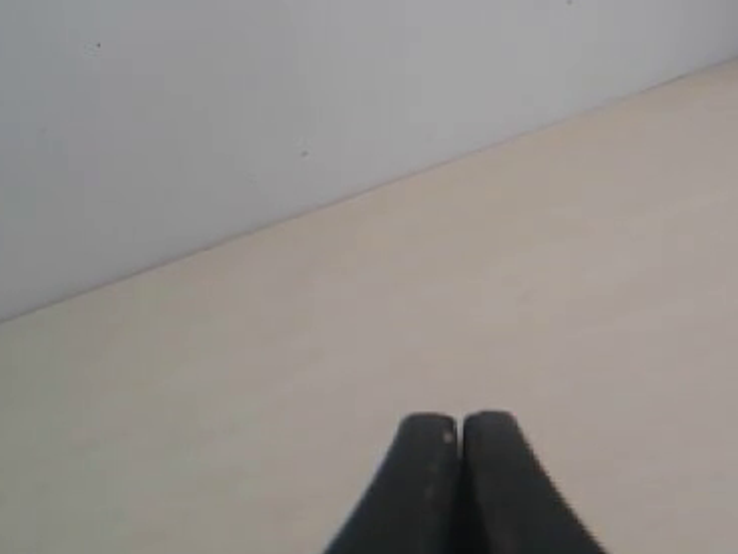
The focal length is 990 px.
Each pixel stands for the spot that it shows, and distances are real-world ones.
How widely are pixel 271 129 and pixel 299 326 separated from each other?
0.159 metres

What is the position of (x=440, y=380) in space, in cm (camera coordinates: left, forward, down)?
(-3.6, 49.9, 5.2)

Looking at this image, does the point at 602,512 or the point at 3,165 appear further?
the point at 3,165

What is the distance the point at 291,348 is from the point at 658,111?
0.294m

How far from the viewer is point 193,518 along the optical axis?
487mm

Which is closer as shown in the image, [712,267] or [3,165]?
[712,267]

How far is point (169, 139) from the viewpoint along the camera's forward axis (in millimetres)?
687

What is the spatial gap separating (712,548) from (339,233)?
37.8 cm

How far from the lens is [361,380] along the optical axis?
1.725ft

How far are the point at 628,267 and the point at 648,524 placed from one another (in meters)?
0.175

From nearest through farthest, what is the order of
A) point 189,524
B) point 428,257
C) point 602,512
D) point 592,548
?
point 592,548
point 602,512
point 189,524
point 428,257

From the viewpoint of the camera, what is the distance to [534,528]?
0.292 ft

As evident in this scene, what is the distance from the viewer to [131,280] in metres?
0.746

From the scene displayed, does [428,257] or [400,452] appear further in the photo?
[428,257]

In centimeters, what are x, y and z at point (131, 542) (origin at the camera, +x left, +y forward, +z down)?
(11.1, 49.1, 12.5)

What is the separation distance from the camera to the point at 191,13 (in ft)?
2.093

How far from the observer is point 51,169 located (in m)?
0.698

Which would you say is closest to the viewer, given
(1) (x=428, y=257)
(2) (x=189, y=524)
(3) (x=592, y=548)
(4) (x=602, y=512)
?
(3) (x=592, y=548)

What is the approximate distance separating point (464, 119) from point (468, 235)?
0.111 m

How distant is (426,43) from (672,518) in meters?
0.382

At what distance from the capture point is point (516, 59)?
661 mm

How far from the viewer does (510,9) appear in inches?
25.22

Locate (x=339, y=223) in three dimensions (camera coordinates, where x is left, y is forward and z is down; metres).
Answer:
(0.020, 0.695, -0.037)
